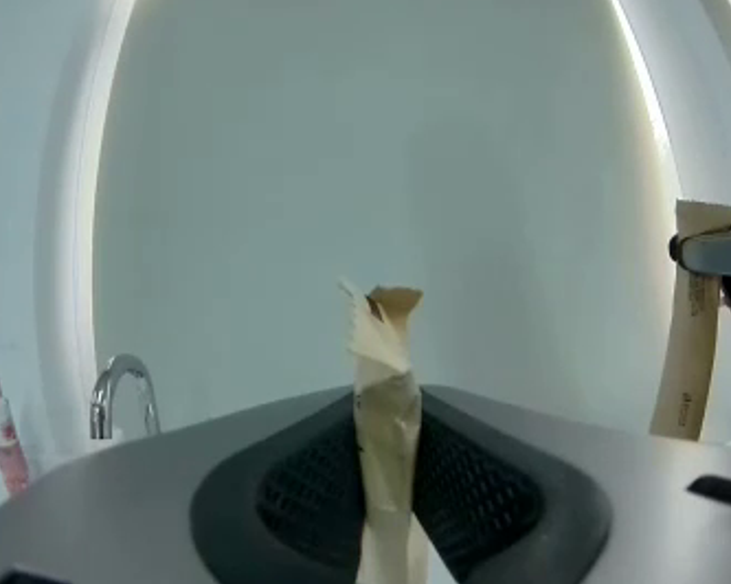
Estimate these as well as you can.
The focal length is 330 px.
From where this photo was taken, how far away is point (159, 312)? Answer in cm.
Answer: 67.2 cm or so.
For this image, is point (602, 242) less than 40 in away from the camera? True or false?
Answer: true
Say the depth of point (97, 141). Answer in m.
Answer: Point (97, 141) sits about 0.624 m away.
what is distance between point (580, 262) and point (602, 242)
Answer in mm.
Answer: About 91 mm apart.
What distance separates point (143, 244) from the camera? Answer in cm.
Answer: Close to 66.1 cm.
